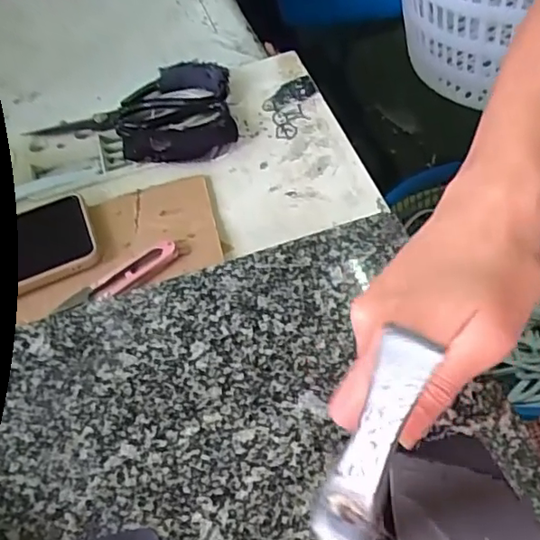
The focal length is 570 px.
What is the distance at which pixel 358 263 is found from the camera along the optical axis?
39.1 cm

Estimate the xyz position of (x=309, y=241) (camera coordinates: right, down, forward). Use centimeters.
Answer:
(2.8, -2.0, 40.9)

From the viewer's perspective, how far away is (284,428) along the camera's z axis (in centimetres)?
33.0

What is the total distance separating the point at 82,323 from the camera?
389mm

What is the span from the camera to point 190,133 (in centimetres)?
49.7

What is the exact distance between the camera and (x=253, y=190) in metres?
0.473

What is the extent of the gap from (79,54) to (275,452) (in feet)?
1.798

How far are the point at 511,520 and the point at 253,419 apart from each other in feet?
0.474

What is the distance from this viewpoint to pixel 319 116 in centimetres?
51.9

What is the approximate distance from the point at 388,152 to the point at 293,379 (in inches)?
50.58

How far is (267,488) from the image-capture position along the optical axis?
311mm

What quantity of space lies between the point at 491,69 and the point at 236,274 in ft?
2.084

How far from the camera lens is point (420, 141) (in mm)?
1583

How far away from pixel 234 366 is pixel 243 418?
3.5 centimetres

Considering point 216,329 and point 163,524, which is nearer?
point 163,524

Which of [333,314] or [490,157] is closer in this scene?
[490,157]

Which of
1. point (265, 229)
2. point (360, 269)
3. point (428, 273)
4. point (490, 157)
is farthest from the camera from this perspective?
point (265, 229)

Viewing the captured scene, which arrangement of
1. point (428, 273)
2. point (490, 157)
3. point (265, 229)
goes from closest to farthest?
point (428, 273) → point (490, 157) → point (265, 229)

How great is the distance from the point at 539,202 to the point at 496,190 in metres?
0.021

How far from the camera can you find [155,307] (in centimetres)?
39.0

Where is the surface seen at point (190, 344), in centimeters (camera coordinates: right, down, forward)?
(-5.1, 4.8, 37.0)

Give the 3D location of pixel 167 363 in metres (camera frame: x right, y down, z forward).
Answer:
(-0.065, 0.059, 0.364)

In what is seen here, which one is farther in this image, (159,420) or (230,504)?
(159,420)
